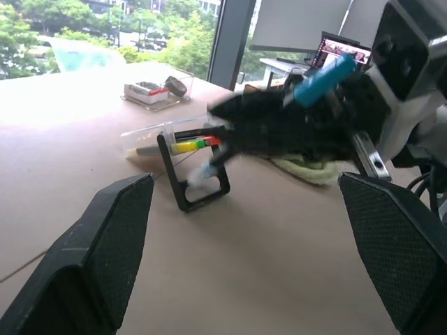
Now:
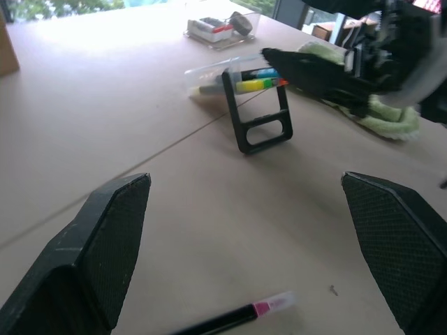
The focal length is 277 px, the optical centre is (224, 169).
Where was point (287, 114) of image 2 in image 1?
[223, 170]
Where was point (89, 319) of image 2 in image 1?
on the gripper
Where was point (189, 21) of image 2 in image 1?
[126, 85]
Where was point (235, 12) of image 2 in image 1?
[169, 77]
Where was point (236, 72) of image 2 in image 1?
[170, 135]
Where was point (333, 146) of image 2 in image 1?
[268, 196]
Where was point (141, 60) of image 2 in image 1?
[76, 123]
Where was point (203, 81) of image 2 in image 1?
[140, 143]
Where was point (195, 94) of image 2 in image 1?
[132, 155]
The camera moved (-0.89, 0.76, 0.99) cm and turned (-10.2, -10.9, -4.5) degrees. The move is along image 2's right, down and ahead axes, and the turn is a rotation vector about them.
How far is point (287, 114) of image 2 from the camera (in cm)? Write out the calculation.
Match in image 1: (223, 170)
Lens distortion: small
With the camera's turn undone = (223, 170) rotated by (10.2, 10.9, 4.5) degrees = (279, 122)
Shift in x = 279 − 287 = -8 px, too small to triangulate
Depth by eye ≈ 31.9 cm
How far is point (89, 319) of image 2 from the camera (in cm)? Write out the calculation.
Match in image 1: it moves with the camera, so can't triangulate
Depth by eye ≈ 6.2 cm
